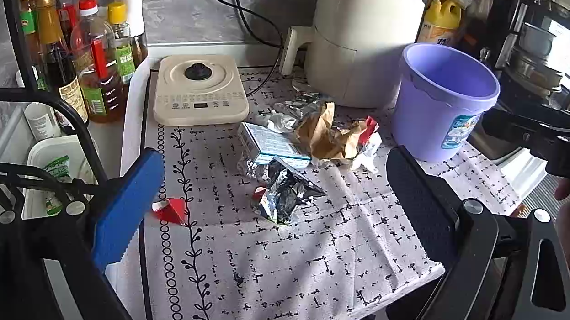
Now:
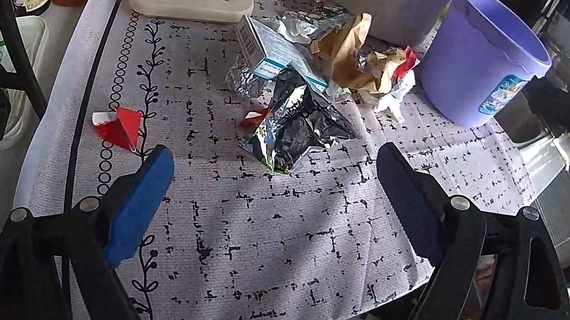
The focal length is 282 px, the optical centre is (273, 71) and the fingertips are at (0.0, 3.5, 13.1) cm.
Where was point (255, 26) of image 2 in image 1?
[250, 129]
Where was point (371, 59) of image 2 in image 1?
[337, 135]
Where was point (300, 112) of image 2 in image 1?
[287, 184]
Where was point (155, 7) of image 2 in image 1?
[175, 120]
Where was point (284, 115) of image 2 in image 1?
[277, 188]
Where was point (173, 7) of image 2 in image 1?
[189, 118]
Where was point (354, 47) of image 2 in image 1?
[325, 128]
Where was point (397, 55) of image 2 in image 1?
[359, 127]
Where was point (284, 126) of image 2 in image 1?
[279, 195]
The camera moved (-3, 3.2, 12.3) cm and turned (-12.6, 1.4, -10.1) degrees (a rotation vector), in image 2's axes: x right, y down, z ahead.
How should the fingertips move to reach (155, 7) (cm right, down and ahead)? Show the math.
Match in image 1: (175, 120)
Lens distortion: too large to triangulate
Depth ≈ 31.9 cm
Right of the camera ≈ -14.5 cm
Down from the camera ≈ -7.9 cm
From the fingertips = (right, down, depth) − fingertips = (-14.5, -7.9, 31.9) − (0.0, 3.5, 13.1) = (-14.5, -11.4, 18.8) cm
If I closed now, would that point be between the fingertips? no
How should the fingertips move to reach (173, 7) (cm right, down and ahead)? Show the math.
Match in image 1: (189, 118)
Lens distortion: too large to triangulate
Depth ≈ 32.7 cm
Right of the camera ≈ -12.3 cm
Down from the camera ≈ -7.9 cm
From the fingertips = (right, down, depth) − fingertips = (-12.3, -7.9, 32.7) − (0.0, 3.5, 13.1) = (-12.3, -11.4, 19.6) cm
If I closed now, would that point be between the fingertips? no
